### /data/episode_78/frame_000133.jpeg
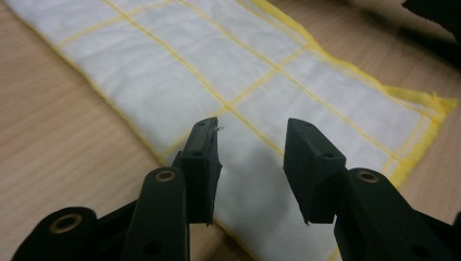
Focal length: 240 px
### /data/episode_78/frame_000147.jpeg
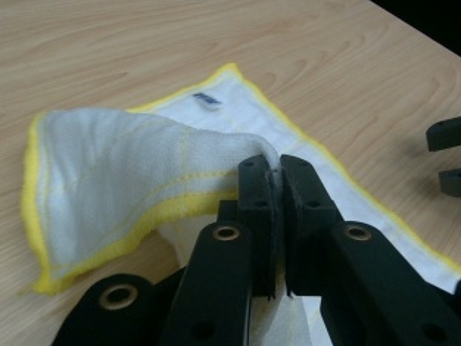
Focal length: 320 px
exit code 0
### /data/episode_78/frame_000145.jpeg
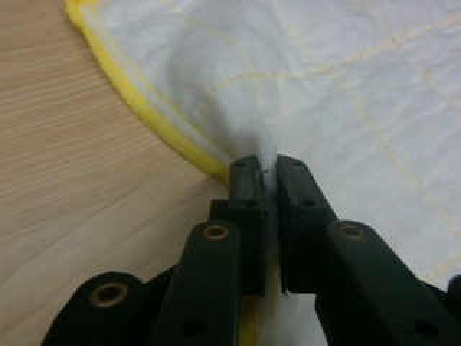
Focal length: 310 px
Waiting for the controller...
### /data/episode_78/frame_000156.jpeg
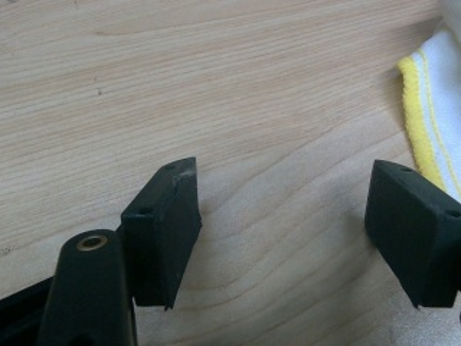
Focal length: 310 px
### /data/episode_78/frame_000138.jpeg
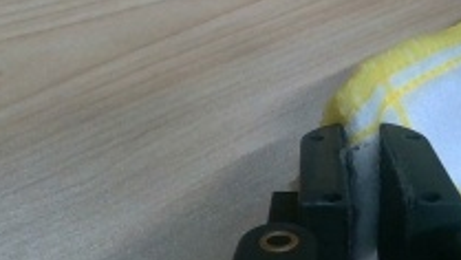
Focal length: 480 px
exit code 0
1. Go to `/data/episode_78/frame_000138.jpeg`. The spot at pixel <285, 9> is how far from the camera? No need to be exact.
~14 cm
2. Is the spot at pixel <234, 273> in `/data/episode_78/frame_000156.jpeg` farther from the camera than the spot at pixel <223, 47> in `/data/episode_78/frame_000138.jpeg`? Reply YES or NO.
NO
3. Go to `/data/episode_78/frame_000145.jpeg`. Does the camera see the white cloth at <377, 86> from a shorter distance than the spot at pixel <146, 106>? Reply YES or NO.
NO
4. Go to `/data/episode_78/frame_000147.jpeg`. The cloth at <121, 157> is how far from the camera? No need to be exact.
~15 cm
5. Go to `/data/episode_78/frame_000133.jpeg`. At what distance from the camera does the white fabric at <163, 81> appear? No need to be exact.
~14 cm
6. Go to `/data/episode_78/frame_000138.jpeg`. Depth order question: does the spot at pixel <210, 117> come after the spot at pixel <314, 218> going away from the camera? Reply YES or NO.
YES
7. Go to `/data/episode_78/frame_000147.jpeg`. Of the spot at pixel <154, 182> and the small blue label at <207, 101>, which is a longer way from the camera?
the small blue label at <207, 101>
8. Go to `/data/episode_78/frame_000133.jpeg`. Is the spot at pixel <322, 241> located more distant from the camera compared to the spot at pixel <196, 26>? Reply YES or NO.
NO
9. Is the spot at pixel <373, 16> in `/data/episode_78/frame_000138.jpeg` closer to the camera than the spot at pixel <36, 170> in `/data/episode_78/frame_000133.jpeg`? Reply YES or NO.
NO
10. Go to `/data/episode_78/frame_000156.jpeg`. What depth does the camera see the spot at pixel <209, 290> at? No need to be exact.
~10 cm
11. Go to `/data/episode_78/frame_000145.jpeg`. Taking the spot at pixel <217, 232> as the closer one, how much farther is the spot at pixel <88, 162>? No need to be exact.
~4 cm
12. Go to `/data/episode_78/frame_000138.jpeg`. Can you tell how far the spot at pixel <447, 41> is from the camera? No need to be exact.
~12 cm
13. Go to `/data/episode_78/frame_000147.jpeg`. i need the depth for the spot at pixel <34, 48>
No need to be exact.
~26 cm
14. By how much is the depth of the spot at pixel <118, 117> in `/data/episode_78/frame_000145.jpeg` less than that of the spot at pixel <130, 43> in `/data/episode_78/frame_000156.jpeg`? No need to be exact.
3 cm
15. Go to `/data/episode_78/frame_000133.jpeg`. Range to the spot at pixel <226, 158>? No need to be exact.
~12 cm
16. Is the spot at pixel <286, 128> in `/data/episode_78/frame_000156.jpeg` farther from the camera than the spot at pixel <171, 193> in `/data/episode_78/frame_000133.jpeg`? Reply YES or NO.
YES
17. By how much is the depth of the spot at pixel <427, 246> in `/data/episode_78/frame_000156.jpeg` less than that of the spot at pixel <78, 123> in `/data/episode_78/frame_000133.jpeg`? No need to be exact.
6 cm
